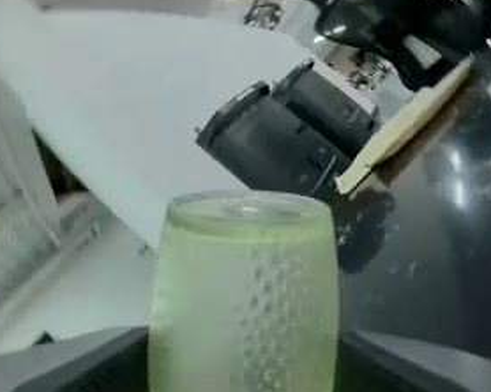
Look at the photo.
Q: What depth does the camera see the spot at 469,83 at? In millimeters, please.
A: About 296 millimeters
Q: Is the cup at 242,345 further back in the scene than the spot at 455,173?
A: No
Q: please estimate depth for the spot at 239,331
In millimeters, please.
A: About 68 millimeters
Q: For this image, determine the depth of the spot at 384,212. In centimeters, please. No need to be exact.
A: About 27 centimeters
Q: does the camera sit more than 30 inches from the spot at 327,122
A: Yes
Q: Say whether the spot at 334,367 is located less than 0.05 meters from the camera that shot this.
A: No
